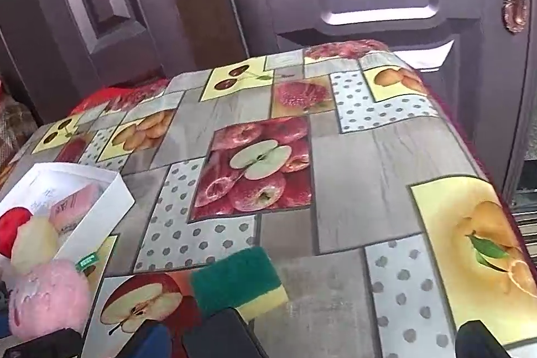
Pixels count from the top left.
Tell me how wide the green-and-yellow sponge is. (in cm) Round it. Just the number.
6
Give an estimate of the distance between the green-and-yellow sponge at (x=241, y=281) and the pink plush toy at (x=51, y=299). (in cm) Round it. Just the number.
13
